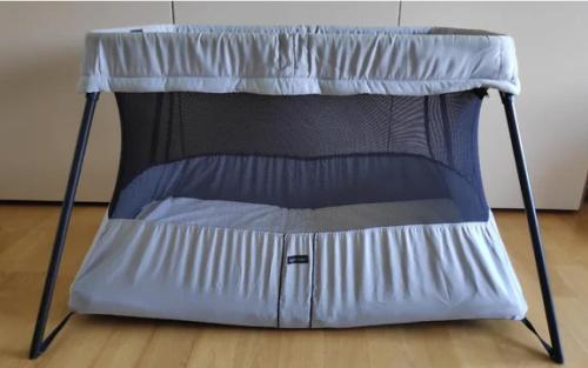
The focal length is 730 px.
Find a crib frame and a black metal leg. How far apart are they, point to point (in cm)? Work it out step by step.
Crib frame: at (75, 176), depth: about 148.7 cm
Black metal leg: at (533, 227), depth: about 150.1 cm
Offset in the image plane: about 94.2 cm
Depth offset = 150.1 - 148.7 = 1.4 cm
Total distance = sqrt(offset in the image plane^2 + depth offset^2) = sqrt(94.2^2 + 1.4^2) = 94.2 cm
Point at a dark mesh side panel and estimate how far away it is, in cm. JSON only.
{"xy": [301, 148], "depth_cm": 172.4}
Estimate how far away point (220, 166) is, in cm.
179.3
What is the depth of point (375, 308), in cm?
154.8
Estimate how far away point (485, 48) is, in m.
1.440
